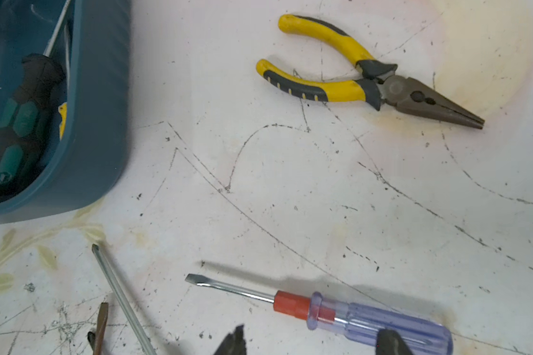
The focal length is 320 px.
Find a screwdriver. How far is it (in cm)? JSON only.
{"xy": [355, 320], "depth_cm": 18.5}
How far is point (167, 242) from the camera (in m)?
0.235
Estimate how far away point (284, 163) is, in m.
0.234
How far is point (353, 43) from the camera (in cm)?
23.2
